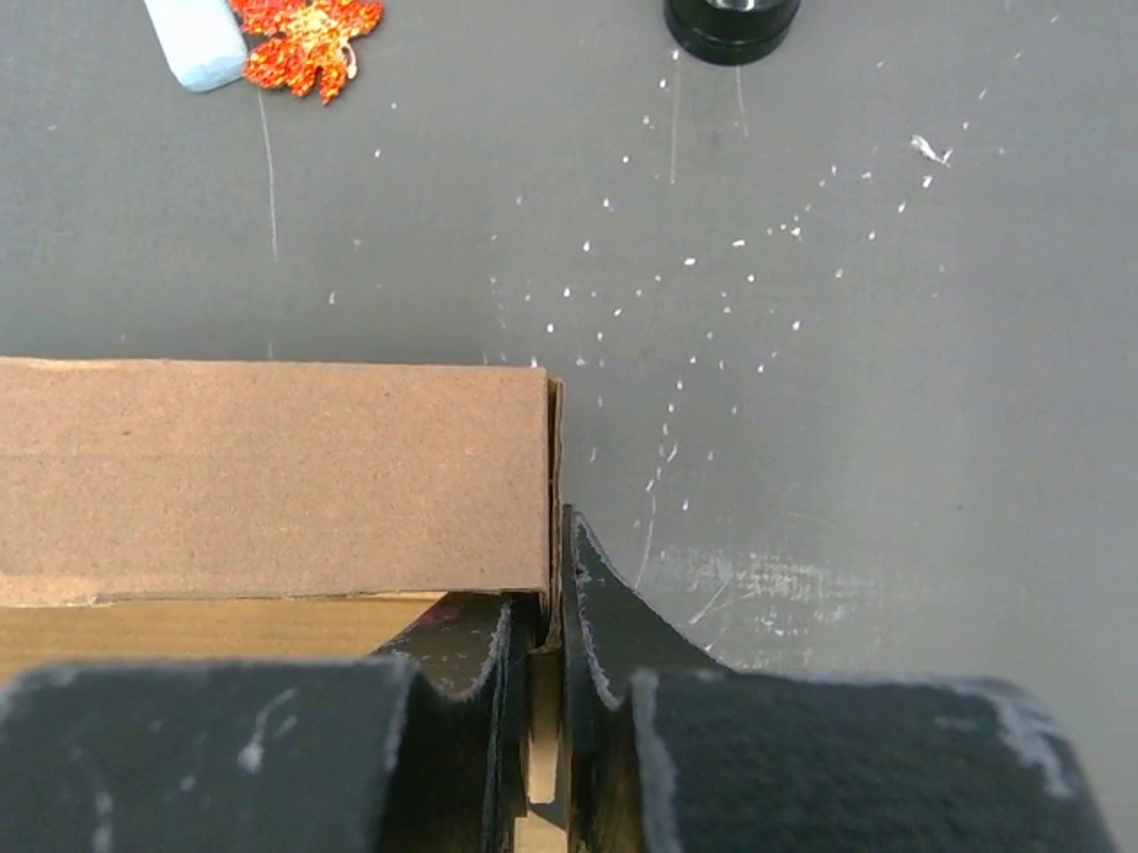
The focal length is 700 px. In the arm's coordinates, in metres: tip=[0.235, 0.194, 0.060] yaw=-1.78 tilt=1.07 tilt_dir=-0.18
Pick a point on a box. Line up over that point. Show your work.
Box: pixel (274, 489)
Spot straight below the gripper: (551, 526)
Offset right in the image ≈ -0.038 m
Offset up in the image ≈ 0.002 m
Image right, in the arm's axes = (cos(yaw), sin(yaw)) = (cos(-1.78), sin(-1.78)) = (-0.208, -0.978)
Image up, in the arm's axes = (-sin(yaw), cos(yaw)) = (0.978, -0.208)
Move = offset right × image right + offset up × image up = -0.038 × (-0.208, -0.978) + 0.002 × (0.978, -0.208) = (0.010, 0.037) m
Goal = tip + move = (0.235, 0.194) + (0.010, 0.037) = (0.245, 0.231) m
Length of the move = √(0.010² + 0.037²) = 0.038 m
Lined up before moving (within 0.02 m)? 0.038 ≥ 0.02, so no
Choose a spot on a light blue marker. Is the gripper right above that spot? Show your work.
Light blue marker: pixel (200, 34)
Spot straight below the gripper: (551, 526)
Offset right in the image ≈ -0.109 m
Offset up in the image ≈ 0.149 m
Image right, in the arm's axes = (cos(yaw), sin(yaw)) = (cos(-1.78), sin(-1.78)) = (-0.208, -0.978)
Image up, in the arm's axes = (-sin(yaw), cos(yaw)) = (0.978, -0.208)
Move = offset right × image right + offset up × image up = -0.109 × (-0.208, -0.978) + 0.149 × (0.978, -0.208) = (0.168, 0.076) m
Goal = tip + move = (0.235, 0.194) + (0.168, 0.076) = (0.403, 0.270) m
Length of the move = √(0.168² + 0.076²) = 0.184 m
Lined up (within 0.02 m)? 0.184 ≥ 0.02, so no
